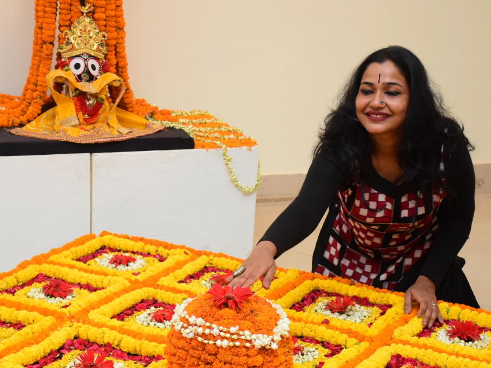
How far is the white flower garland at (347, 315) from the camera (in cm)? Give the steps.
Edges: (316, 303), (370, 315)
Real size ≈ 16.5 cm
Size in pixels = √((370 − 316)² + (315 − 303)²) = 55 px
Focal length ≈ 750 px
Distance from the camera = focal length × real size ÷ size in pixels = 750 × 16.5 ÷ 55 = 225.0 cm
